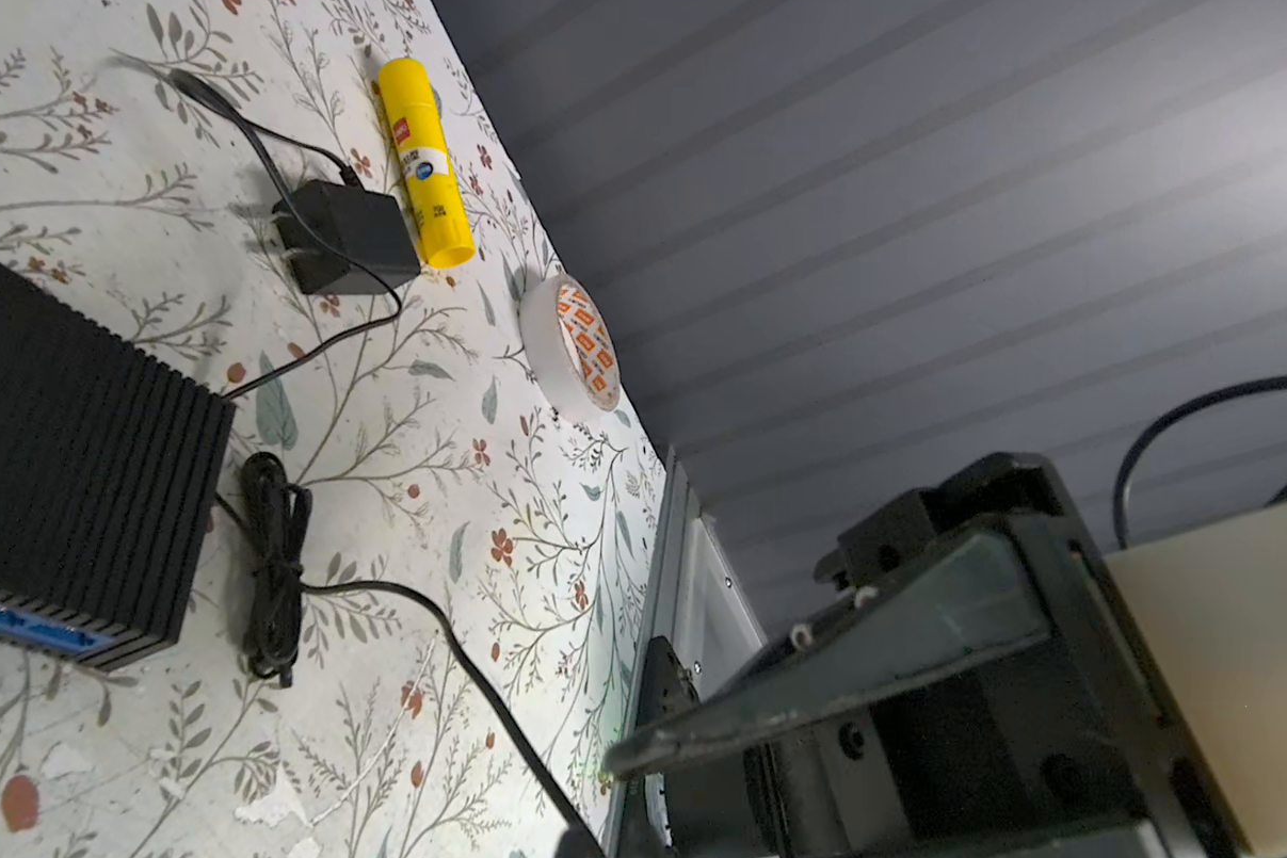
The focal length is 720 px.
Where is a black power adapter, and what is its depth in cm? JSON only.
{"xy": [352, 215], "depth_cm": 28.0}
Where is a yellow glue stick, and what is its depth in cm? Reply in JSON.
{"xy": [402, 82], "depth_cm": 36.2}
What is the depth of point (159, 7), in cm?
25.7
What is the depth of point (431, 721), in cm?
27.6
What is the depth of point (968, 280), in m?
0.544
